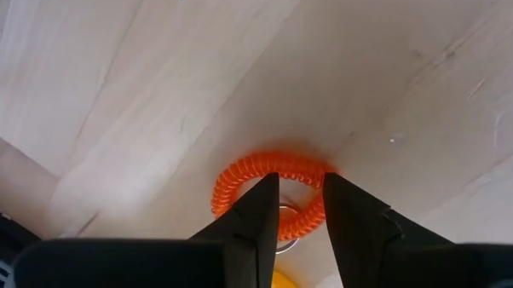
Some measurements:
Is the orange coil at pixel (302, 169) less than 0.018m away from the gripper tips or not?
yes
